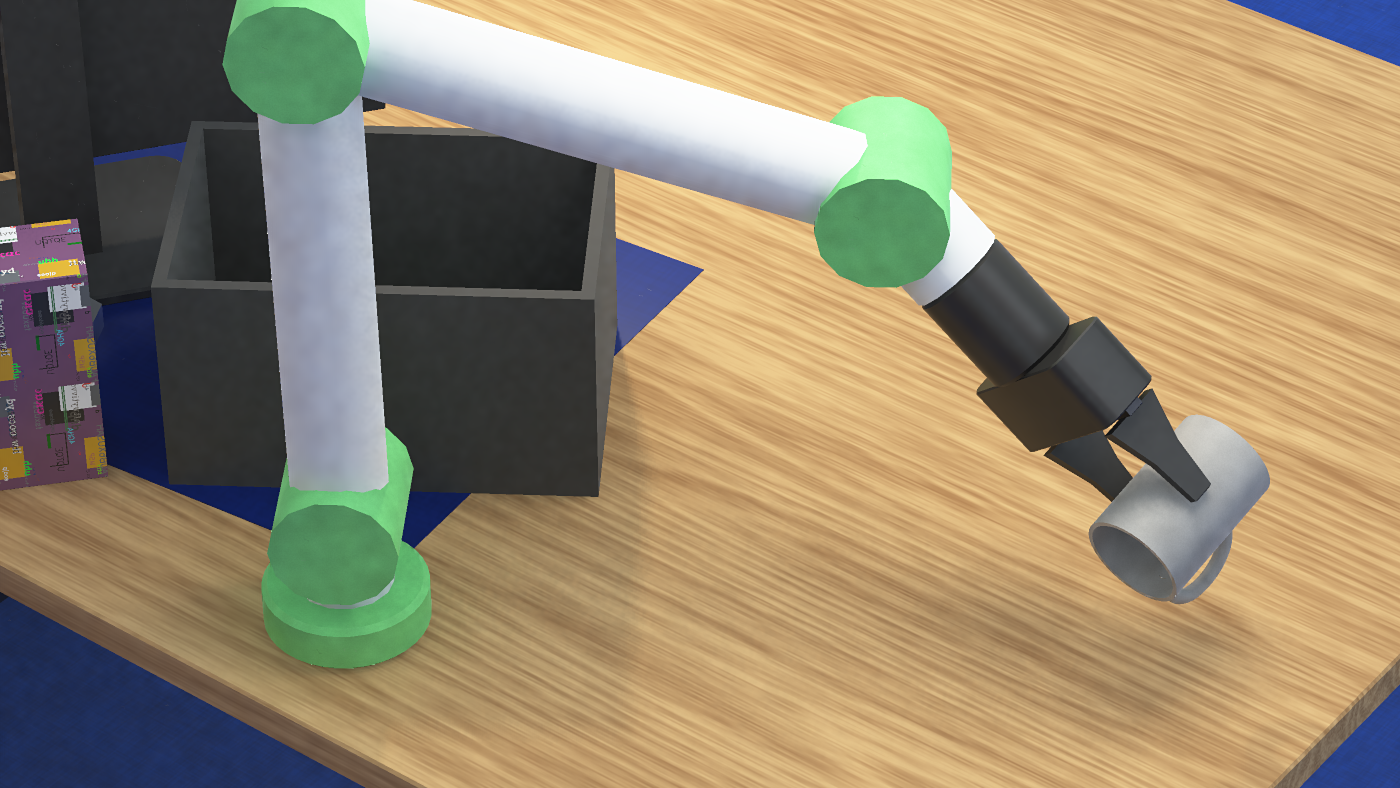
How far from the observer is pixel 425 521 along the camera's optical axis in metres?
3.190

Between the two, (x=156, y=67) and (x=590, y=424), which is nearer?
(x=590, y=424)

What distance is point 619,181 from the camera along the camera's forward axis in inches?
138.41

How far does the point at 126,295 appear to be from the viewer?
133.39 inches

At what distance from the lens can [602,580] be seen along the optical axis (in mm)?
3140

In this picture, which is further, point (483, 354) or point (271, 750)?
point (271, 750)

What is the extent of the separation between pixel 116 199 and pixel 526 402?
0.475 meters

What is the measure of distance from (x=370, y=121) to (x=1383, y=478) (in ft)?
2.812

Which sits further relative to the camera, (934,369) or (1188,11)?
(1188,11)

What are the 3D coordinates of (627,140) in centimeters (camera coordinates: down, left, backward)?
(-15.7, 4.5, -287.0)

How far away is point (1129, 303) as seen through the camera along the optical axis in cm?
339.0

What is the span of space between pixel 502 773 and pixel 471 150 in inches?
19.92

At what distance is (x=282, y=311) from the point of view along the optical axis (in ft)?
9.604

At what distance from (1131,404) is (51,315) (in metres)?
0.743

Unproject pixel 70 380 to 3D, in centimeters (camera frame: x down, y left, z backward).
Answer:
(-0.9, 43.2, -317.3)

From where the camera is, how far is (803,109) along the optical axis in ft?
11.786

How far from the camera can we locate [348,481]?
2.998 meters
